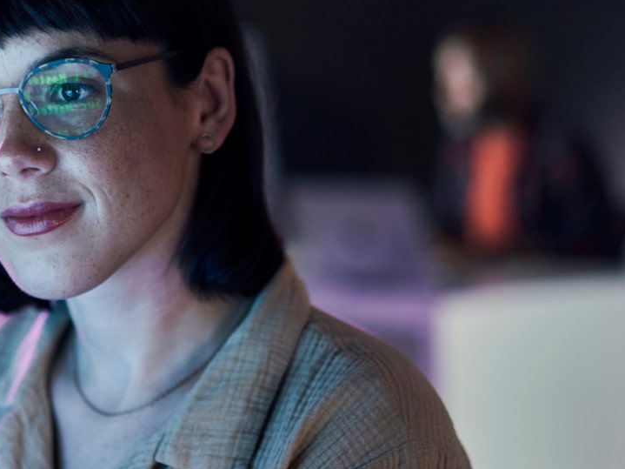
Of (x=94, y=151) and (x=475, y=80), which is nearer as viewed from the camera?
(x=94, y=151)

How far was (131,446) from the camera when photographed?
3.57ft

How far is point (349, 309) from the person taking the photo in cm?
302

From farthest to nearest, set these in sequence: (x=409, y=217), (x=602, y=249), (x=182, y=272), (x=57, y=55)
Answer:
(x=602, y=249)
(x=409, y=217)
(x=182, y=272)
(x=57, y=55)

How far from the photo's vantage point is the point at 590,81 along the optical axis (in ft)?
19.3

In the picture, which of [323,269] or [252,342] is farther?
[323,269]

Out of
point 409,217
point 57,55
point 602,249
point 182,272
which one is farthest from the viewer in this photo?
point 602,249

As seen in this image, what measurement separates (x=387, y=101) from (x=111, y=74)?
494 cm

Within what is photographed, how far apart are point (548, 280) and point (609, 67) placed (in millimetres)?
3117

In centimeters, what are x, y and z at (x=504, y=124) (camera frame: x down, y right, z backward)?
(-43, 75, -455)

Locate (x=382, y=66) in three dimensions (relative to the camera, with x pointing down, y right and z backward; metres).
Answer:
(-0.85, 0.35, -5.78)

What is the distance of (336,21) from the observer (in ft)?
18.8

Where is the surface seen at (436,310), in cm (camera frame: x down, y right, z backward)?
(19, 30, -285)

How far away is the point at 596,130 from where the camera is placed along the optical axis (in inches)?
234

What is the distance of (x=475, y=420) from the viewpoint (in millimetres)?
2853

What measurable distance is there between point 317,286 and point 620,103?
326 centimetres

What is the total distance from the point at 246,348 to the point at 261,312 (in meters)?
0.05

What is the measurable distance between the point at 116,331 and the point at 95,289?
0.21 feet

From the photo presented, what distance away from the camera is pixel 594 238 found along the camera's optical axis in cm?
414

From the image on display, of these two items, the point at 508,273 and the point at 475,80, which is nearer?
the point at 508,273

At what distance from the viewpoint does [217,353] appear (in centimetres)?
107

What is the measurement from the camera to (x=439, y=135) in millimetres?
5938

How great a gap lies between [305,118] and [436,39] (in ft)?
2.54
